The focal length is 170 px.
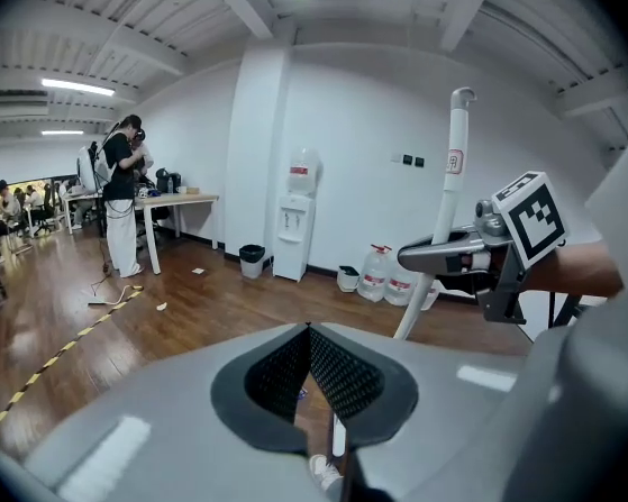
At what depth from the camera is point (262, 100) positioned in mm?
1288

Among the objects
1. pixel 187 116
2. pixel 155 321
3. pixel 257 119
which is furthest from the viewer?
pixel 187 116

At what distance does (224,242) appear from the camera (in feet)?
7.113

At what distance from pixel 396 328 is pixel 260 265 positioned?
138.7cm

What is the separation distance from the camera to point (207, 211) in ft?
6.863

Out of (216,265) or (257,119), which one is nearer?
(257,119)

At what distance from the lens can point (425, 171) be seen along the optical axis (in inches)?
54.98

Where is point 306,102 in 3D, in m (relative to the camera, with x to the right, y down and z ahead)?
(-0.063, -1.551, 1.412)

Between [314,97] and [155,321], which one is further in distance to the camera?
[314,97]

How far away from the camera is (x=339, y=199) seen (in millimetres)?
1664

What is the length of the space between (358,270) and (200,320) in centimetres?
156.3

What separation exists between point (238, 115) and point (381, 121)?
1465 millimetres

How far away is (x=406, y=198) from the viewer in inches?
59.81

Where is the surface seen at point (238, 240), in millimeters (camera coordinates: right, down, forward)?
(-859, -112, 1825)

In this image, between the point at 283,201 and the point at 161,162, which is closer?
the point at 283,201

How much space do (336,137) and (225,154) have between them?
137.5 cm

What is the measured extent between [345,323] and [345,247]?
814 millimetres

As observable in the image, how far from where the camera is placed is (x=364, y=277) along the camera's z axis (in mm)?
1613

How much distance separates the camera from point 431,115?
3.928ft

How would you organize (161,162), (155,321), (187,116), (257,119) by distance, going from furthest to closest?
(161,162), (187,116), (257,119), (155,321)

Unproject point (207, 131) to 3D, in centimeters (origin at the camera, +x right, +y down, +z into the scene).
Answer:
(-142.3, -159.9, 172.3)

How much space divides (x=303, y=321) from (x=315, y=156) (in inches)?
55.99

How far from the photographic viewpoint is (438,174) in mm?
1372
